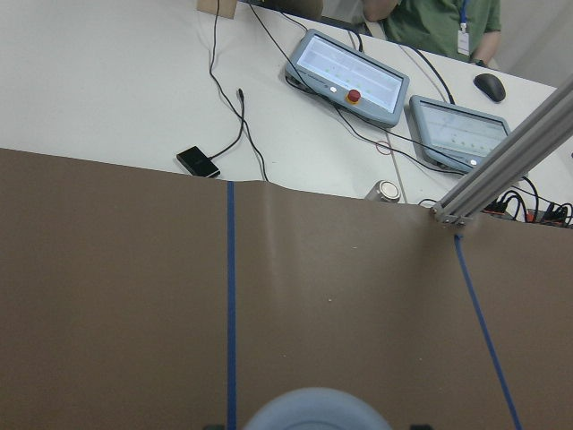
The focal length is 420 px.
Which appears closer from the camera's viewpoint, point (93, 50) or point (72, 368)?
point (72, 368)

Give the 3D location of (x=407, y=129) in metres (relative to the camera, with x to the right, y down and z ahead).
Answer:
(0.305, -0.219, 1.044)

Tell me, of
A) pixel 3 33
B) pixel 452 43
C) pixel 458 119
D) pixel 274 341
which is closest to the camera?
pixel 274 341

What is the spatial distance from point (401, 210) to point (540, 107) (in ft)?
0.870

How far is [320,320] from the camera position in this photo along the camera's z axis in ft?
1.869

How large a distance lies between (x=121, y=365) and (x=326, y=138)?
638 mm

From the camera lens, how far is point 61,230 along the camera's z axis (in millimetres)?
520

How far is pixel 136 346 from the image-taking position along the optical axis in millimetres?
477

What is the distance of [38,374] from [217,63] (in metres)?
0.729

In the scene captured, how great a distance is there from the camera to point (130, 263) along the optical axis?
52.6 centimetres

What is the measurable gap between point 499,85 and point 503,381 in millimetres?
982

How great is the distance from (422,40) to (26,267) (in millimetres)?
1448

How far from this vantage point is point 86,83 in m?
0.782

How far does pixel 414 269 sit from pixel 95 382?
47.9 cm

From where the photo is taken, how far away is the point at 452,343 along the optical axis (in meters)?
0.618

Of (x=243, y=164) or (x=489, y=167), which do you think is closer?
(x=489, y=167)

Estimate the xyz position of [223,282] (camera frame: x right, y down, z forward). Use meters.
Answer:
(-0.084, 0.088, 0.553)

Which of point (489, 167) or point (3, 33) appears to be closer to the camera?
point (489, 167)

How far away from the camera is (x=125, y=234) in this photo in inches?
21.45

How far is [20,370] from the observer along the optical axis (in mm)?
428

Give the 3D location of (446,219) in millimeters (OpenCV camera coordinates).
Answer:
(286, 6, 743)

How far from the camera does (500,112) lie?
1248mm

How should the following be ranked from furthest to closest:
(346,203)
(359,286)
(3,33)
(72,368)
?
(3,33) > (346,203) > (359,286) > (72,368)
